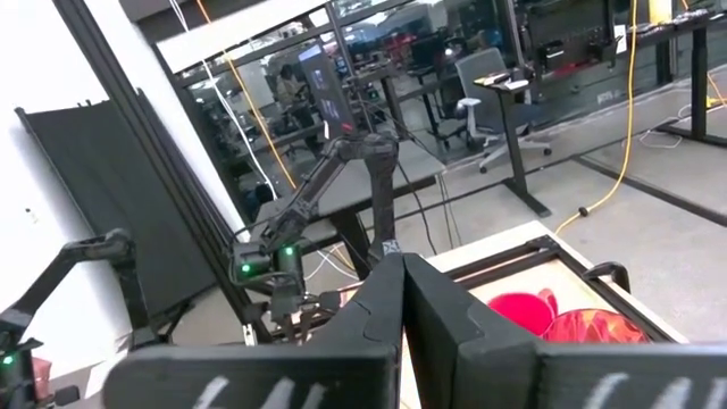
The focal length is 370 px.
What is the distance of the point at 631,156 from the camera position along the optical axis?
2.991 meters

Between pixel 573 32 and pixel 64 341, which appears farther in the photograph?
pixel 64 341

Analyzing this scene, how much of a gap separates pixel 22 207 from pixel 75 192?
0.307 m

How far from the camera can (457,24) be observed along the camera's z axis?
3783 millimetres

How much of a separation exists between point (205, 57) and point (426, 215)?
102.72 inches

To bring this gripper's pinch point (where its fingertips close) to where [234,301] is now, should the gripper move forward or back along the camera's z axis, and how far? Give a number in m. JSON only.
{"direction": "forward", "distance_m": 0.719}

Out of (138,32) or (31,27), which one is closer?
(31,27)

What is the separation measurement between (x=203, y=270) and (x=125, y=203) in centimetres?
80.3

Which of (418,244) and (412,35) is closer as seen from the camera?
(418,244)

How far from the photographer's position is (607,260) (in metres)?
2.025

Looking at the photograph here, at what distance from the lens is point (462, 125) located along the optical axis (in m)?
4.050

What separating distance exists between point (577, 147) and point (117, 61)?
12.169 feet

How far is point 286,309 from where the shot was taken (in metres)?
0.705

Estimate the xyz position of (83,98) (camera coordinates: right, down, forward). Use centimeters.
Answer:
(-244.5, -90.3, 309.6)

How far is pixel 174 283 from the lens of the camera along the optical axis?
9.906 feet

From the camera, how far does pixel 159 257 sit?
2.966 metres

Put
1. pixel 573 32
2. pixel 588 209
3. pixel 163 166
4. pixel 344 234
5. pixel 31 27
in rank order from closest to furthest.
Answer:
pixel 163 166 → pixel 344 234 → pixel 573 32 → pixel 588 209 → pixel 31 27

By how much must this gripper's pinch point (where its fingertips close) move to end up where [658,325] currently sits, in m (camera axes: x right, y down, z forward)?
(0.474, 0.186, 0.508)

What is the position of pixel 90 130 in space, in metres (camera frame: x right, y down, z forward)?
(-2.189, -0.581, 2.839)

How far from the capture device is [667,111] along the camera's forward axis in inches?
136.21

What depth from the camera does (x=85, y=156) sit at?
277.1 centimetres

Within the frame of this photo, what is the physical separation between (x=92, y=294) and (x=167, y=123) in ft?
5.204

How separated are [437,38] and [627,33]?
6.372 feet

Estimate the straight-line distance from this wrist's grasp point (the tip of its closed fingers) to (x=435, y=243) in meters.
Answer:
2.698

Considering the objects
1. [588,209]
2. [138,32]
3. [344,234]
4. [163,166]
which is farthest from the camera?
[138,32]

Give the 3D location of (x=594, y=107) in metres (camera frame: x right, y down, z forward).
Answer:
(2.363, -1.033, 3.882)

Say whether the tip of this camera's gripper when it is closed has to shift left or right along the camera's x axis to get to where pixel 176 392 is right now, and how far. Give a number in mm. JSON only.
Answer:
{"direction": "left", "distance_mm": 30}
